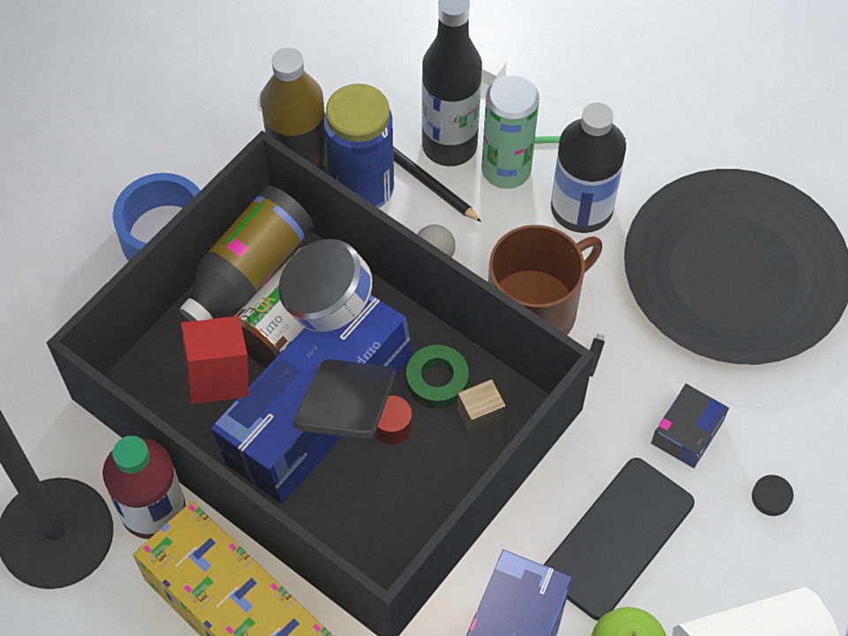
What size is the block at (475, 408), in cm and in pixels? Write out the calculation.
Physical size ≈ 4.1 cm
Edge pixels: (461, 415), (501, 398)
Apparent size = √((501 − 461)² + (415 − 398)²) = 43 px
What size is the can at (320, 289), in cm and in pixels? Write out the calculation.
Physical size ≈ 8.3 cm
Edge pixels: (293, 317), (357, 253)
Apparent size = √((357 − 293)² + (317 − 253)²) = 91 px
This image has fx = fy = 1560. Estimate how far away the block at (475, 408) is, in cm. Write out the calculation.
Distance from the camera = focal length × physical size / apparent size = 1560 × 4.1 / 43 = 148.7 cm
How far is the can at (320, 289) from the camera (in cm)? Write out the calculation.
Distance from the camera = focal length × physical size / apparent size = 1560 × 8.3 / 91 = 142.3 cm
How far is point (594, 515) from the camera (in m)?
1.466
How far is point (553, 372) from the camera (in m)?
1.488
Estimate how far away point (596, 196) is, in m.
1.563
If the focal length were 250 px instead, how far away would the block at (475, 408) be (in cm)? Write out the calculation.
Distance from the camera = focal length × physical size / apparent size = 250 × 4.1 / 43 = 23.8 cm
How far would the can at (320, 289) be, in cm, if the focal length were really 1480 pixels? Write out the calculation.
Distance from the camera = focal length × physical size / apparent size = 1480 × 8.3 / 91 = 135.0 cm
